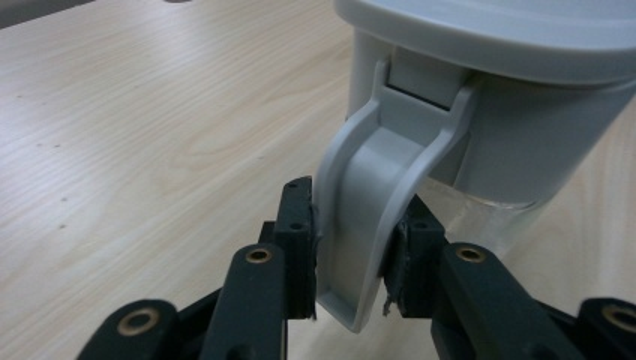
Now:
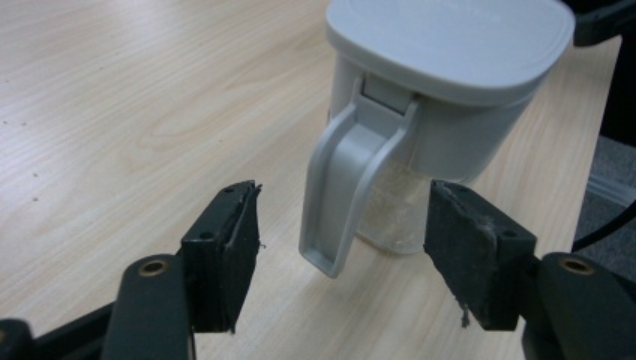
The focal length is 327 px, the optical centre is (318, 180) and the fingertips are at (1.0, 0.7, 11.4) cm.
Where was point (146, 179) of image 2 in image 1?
[180, 202]
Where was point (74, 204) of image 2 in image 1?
[102, 232]
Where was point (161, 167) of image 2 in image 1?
[196, 188]
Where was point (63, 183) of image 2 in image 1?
[93, 208]
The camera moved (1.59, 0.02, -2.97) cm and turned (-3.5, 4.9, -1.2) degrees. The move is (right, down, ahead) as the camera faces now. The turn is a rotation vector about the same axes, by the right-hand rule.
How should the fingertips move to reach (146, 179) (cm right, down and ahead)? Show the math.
Match in image 1: (180, 202)
Lens distortion: small
With the camera's turn undone = (180, 202) rotated by (3.5, -4.9, 1.2) degrees = (146, 179)
Parallax in x = 146 - 146 = 0 px, too small to triangulate
Depth ≈ 20.3 cm
Right of the camera = (x - centre x) · depth / focal length = (146 - 318) · 20.3 / 327 = -10.7 cm
Down from the camera = (y - centre y) · depth / focal length = (179 - 180) · 20.3 / 327 = -0.1 cm
Offset = (right, down, depth) - fingertips = (-10.7, -0.1, 20.3) - (1.0, 0.7, 11.4) = (-11.7, -0.8, 8.9) cm
Between the fingers? no
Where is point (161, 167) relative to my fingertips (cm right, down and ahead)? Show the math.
Match in image 1: (196, 188)
Lens distortion: small
With the camera's turn undone = (196, 188) rotated by (3.5, -4.9, 1.2) degrees = (163, 165)
Parallax in x = 163 - 161 = 2 px, too small to triangulate
Depth ≈ 21.0 cm
Right of the camera = (x - centre x) · depth / focal length = (161 - 318) · 21.0 / 327 = -10.1 cm
Down from the camera = (y - centre y) · depth / focal length = (167 - 180) · 21.0 / 327 = -0.8 cm
Offset = (right, down, depth) - fingertips = (-10.1, -0.8, 21.0) - (1.0, 0.7, 11.4) = (-11.1, -1.5, 9.6) cm
Between the fingers? no
